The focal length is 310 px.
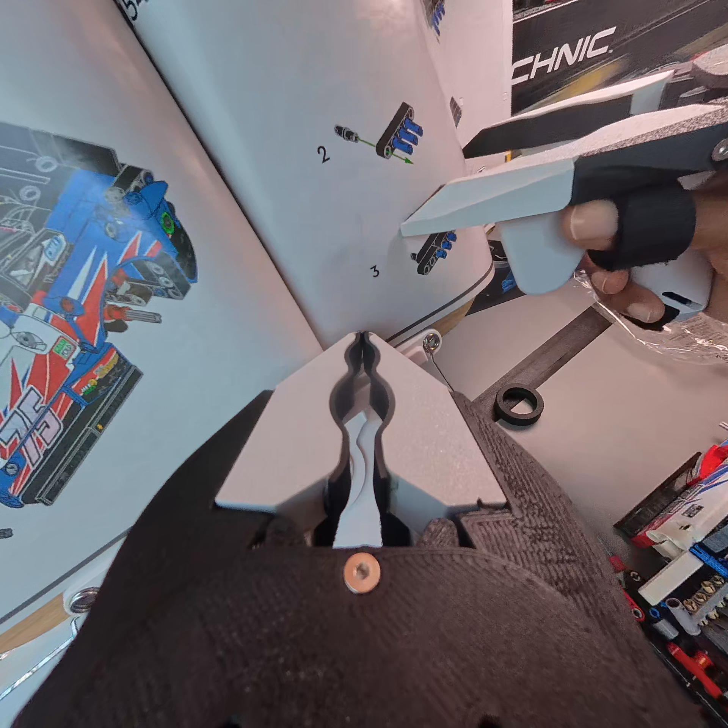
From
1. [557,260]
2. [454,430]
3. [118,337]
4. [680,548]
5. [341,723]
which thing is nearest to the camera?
[341,723]

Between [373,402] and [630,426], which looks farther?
[630,426]

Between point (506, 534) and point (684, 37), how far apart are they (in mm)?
410

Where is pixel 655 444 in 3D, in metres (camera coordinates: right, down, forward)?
(0.250, 0.069, 0.262)

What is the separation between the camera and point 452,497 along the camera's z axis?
66mm

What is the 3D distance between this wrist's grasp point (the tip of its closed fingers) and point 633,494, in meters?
0.260

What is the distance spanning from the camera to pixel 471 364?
1.168 ft

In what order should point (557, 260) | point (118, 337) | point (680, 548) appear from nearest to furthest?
point (118, 337)
point (557, 260)
point (680, 548)

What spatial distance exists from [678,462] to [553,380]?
11.2 cm

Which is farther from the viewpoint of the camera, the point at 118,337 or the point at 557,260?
the point at 557,260

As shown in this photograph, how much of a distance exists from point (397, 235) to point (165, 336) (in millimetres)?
107

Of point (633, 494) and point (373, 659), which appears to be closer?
point (373, 659)

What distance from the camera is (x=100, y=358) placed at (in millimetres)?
109

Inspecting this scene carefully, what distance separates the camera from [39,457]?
111mm

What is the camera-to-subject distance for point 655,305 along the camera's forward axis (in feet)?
0.496

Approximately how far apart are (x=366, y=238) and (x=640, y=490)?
0.290 m

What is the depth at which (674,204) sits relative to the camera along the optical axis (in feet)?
0.346

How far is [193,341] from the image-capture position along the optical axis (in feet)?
0.388

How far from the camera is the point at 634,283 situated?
0.157 meters

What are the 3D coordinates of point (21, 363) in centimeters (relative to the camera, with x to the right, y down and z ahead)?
(-11.4, 0.0, 10.1)

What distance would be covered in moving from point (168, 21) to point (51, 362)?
116mm

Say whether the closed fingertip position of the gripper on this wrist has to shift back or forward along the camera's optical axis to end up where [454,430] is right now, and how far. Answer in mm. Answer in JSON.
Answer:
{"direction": "back", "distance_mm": 70}

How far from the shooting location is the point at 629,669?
0.142 ft

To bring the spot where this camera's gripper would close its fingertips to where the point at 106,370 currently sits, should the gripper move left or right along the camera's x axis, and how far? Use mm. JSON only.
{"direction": "left", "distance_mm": 94}

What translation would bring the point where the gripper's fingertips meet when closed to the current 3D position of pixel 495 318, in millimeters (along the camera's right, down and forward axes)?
(169, -44, 240)

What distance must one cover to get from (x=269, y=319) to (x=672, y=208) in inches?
5.99

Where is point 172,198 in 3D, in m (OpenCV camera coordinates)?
(-0.065, -0.056, 0.103)
